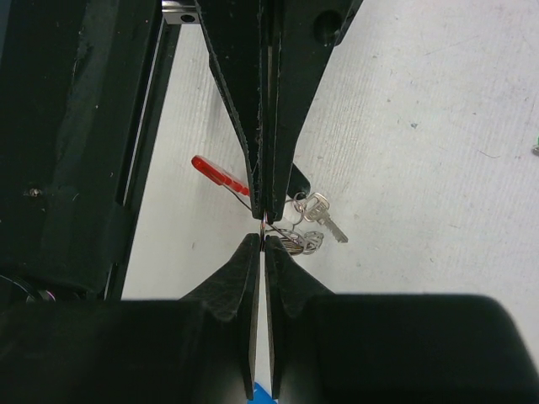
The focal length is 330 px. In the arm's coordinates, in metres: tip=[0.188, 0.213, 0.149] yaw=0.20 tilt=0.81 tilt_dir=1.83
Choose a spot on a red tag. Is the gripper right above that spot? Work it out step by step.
Red tag: pixel (220, 176)
Going straight down, the gripper lands at: (272, 211)
Error right in the picture ≈ -0.048 m
Error up in the picture ≈ 0.032 m
Picture right, in the arm's axes = (cos(yaw), sin(yaw)) = (cos(0.20), sin(0.20)) = (0.980, 0.199)
Picture up, in the arm's axes = (-sin(yaw), cos(yaw)) = (-0.199, 0.980)
Move = error right * picture right + error up * picture up = -0.048 * (0.980, 0.199) + 0.032 * (-0.199, 0.980) = (-0.053, 0.022) m
Goal = tip + move = (0.188, 0.213) + (-0.053, 0.022) = (0.135, 0.235) m
Length of the move = sqrt((-0.053)^2 + 0.022^2) = 0.057 m
Lined up (within 0.02 m)? 0.057 >= 0.02, so no
